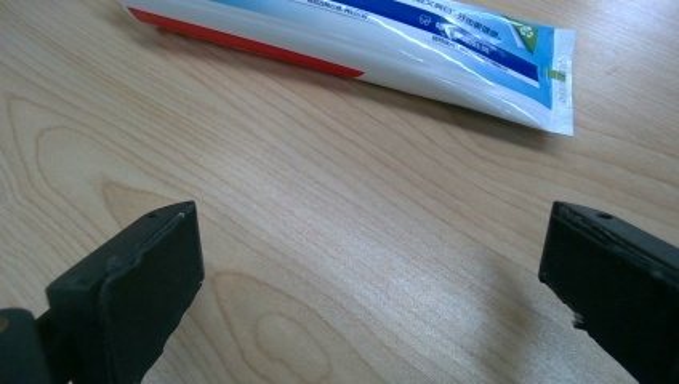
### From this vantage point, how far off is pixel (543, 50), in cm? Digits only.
14.1

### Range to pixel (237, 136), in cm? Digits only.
13.6

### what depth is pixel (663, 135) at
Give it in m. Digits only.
0.132

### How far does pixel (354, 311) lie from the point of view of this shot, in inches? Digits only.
4.1

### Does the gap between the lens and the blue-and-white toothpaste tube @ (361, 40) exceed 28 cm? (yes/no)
No.

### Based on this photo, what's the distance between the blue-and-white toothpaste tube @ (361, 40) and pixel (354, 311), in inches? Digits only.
3.7

